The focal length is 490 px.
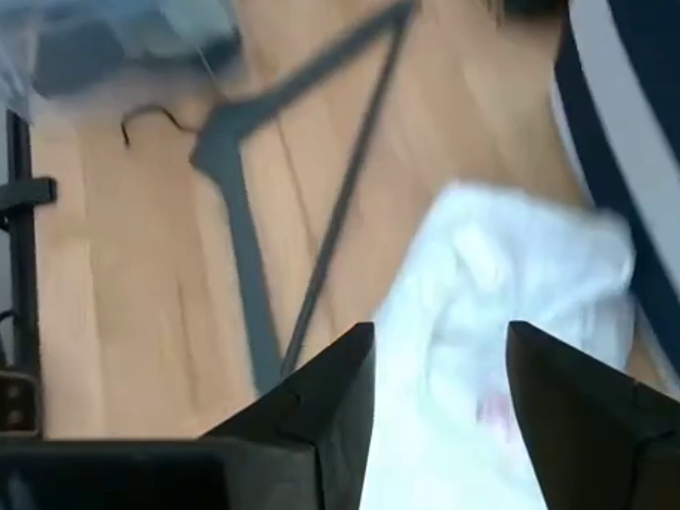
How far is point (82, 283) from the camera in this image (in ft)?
1.411

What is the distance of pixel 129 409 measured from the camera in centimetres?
38.6

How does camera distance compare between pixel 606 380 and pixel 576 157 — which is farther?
pixel 576 157

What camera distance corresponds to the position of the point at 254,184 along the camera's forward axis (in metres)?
0.453

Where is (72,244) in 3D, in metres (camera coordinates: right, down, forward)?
(-0.232, -0.009, 0.445)

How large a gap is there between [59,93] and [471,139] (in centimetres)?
38.4

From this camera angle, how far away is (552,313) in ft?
1.097

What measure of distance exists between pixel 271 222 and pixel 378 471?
0.754 ft

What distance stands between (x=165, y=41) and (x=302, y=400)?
0.451 metres

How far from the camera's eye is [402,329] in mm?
339

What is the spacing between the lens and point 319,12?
1.753 feet

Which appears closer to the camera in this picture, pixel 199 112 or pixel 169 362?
pixel 169 362

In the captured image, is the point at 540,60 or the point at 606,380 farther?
the point at 540,60

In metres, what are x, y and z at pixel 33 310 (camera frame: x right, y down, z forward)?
(-0.252, 0.046, 0.424)

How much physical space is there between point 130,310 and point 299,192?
0.173m

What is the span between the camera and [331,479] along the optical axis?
0.209 ft

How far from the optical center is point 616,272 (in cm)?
32.0

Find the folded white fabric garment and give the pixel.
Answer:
(501,331)
